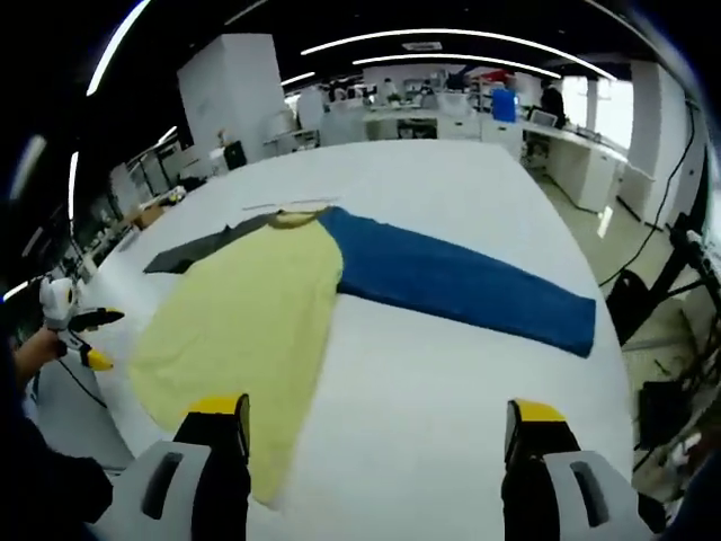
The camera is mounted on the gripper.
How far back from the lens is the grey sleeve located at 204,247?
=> 0.426 m
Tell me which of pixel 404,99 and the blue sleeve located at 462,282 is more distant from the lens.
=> pixel 404,99
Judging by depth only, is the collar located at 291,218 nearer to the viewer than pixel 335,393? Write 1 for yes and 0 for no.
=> 0
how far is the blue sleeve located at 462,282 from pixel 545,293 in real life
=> 0.105 m
